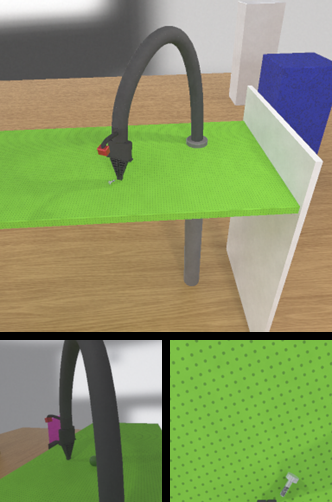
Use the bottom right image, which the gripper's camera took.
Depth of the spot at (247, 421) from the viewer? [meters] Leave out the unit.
0.171
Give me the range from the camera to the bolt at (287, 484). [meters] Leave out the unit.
0.170
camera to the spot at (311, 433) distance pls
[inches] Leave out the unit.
6.8
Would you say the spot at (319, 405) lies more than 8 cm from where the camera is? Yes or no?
Yes
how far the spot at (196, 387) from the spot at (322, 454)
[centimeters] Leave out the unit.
13.6
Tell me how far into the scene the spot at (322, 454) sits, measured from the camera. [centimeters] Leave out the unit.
17.6
